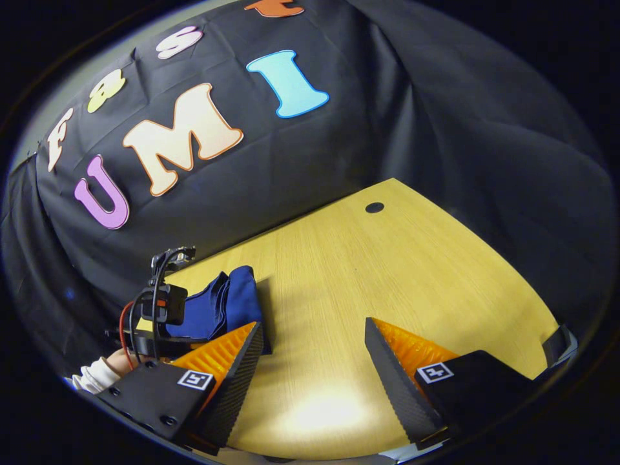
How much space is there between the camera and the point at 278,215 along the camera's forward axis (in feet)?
2.28

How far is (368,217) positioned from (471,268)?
332 mm

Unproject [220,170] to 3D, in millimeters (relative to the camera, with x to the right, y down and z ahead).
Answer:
(-274, -218, 570)

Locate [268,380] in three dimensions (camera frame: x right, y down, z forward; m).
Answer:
(-0.075, 0.297, 0.275)

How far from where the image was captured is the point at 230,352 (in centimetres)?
9.9

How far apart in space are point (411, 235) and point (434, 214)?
0.10 m

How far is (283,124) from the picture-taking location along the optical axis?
1.760 feet

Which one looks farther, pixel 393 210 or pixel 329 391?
pixel 393 210

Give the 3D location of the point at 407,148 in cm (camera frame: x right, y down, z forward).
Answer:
(34.9, -34.7, 63.4)

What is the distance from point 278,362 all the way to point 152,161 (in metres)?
0.73

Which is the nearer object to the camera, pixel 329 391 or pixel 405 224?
pixel 329 391

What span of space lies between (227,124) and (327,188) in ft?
1.32

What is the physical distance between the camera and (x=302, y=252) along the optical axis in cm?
55.9

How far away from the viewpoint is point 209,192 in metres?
0.60

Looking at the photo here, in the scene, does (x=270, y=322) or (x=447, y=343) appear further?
(x=270, y=322)

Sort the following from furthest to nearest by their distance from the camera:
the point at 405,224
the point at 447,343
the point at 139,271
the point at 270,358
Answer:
the point at 139,271 → the point at 405,224 → the point at 270,358 → the point at 447,343

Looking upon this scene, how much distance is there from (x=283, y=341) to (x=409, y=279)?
0.897 ft

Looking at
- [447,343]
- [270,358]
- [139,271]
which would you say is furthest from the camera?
[139,271]

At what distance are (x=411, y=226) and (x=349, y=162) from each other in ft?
1.05

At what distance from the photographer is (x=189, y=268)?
0.74 meters

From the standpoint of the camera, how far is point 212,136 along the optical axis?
517 mm

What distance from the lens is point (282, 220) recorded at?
71.0cm

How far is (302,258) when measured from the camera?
1.771 ft
